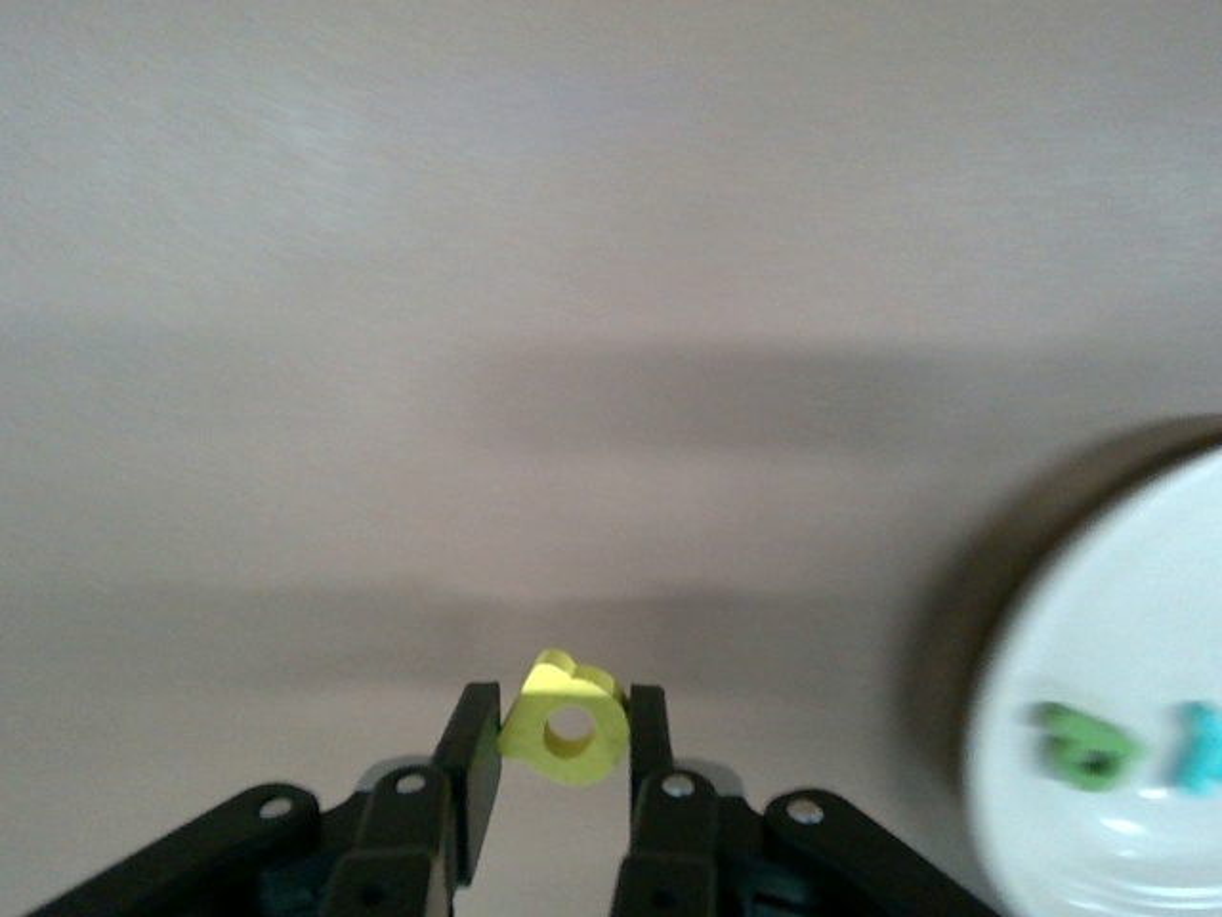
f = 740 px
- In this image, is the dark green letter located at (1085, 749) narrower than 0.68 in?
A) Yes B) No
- B
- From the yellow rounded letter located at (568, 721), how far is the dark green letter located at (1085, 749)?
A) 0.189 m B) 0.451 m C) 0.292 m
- A
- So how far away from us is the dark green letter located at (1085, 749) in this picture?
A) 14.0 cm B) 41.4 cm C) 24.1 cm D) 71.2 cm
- C
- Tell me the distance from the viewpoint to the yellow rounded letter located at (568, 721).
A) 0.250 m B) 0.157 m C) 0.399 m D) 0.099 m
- B
